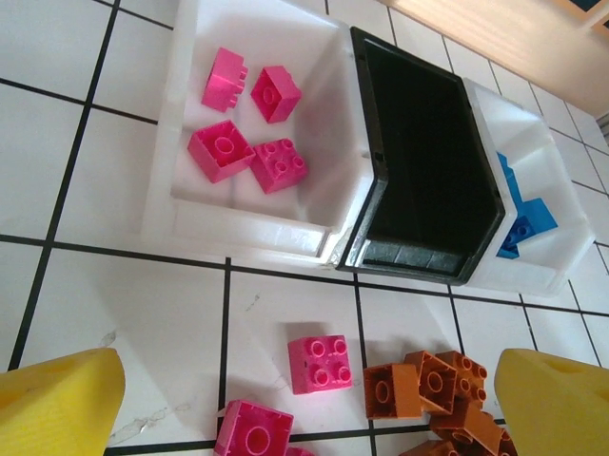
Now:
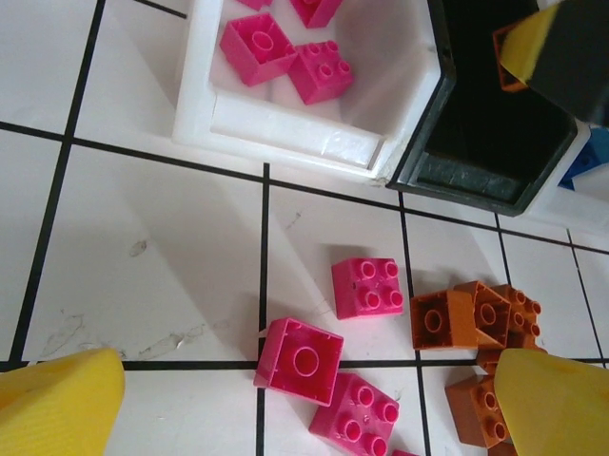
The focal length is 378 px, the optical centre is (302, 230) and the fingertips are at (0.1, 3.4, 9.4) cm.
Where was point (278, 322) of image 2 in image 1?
[233, 404]
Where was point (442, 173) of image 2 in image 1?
[386, 254]
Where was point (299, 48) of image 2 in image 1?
[257, 148]
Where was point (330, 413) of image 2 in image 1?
out of view
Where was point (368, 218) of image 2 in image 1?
[323, 295]
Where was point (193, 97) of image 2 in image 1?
[158, 206]
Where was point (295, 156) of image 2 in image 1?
[251, 250]
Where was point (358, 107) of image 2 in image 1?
[312, 196]
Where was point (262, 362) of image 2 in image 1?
[219, 441]
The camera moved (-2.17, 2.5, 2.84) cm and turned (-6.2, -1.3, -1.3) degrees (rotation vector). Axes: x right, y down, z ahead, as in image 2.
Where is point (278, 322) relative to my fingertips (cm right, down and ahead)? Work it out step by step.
Same point in image 1: (233, 404)
Lens distortion: small
Corrected for the turn = (233, 404) rotated by (6.2, 1.3, 1.3) degrees = (241, 355)
Shift in x = 241 − 278 = -37 px
Pixels from centre = 241 − 302 = -61 px
Depth = (focal length × move right − pixels from centre × move ahead) ÷ shift = (378 × (-2.17) − (-61) × 2.84) ÷ (-37) = (-820.26 − (-173.24)) ÷ (-37) = -647.02 ÷ (-37) = 17.5 cm
Right of the camera = (x − centre x) × depth ÷ focal length = (278 − 302) × 17.5 ÷ 378 = -1.1 cm
Down from the camera = (y − centre y) × depth ÷ focal length = (322 − 230) × 17.5 ÷ 378 = 4.3 cm
From the fingertips = (right, down, depth) − fingertips = (-1.1, 4.3, 17.5) − (0.1, 3.4, 9.4) = (-1.2, 0.9, 8.1) cm
Would closing now pinch that exact spot? no
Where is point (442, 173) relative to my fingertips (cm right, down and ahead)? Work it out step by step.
Same point in image 1: (386, 254)
Lens distortion: small
Corrected for the turn = (386, 254) rotated by (6.2, 1.3, 1.3) degrees = (395, 215)
Shift in x = 395 − 442 = -47 px
Pixels from centre = 395 − 302 = 93 px
Depth = (focal length × move right − pixels from centre × move ahead) ÷ shift = (378 × (-2.17) − 93 × 2.84) ÷ (-47) = (-820.26 − 264.12) ÷ (-47) = -1084.38 ÷ (-47) = 23.1 cm
Right of the camera = (x − centre x) × depth ÷ focal length = (442 − 302) × 23.1 ÷ 378 = 8.6 cm
Down from the camera = (y − centre y) × depth ÷ focal length = (173 − 230) × 23.1 ÷ 378 = -3.5 cm
From the fingertips = (right, down, depth) − fingertips = (8.6, -3.5, 23.1) − (0.1, 3.4, 9.4) = (8.5, -6.9, 13.7) cm
Would closing now pinch that exact spot? no
